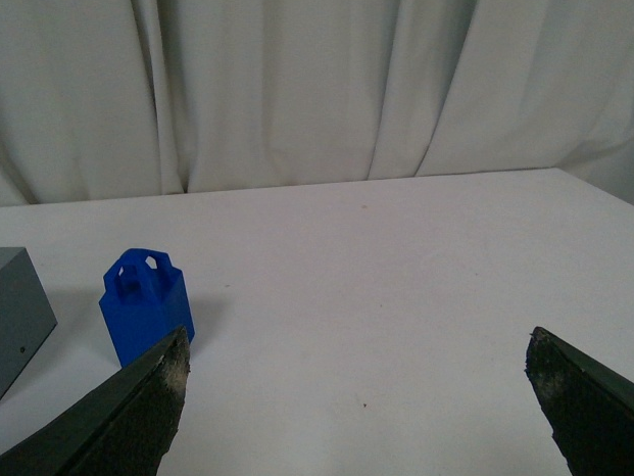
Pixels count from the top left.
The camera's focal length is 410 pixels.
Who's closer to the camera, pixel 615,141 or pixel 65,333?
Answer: Measured from the camera, the closer of pixel 615,141 and pixel 65,333 is pixel 65,333.
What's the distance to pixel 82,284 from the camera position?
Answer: The camera is separated from pixel 82,284 by 0.416 m.
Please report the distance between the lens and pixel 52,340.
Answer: Along the camera's viewing axis, pixel 52,340 is 0.344 m out.
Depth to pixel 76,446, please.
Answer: The range from the camera to pixel 76,446 is 0.061 m.
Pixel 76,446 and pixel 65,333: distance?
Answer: Going straight from pixel 76,446 to pixel 65,333 covers 0.349 m.
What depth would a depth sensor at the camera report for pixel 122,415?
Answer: Along the camera's viewing axis, pixel 122,415 is 0.069 m out.
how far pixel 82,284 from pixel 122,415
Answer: Between pixel 82,284 and pixel 122,415, the distance is 0.405 m.
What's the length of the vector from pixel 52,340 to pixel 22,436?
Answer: The real-world distance between pixel 52,340 and pixel 22,436 is approximately 0.094 m.
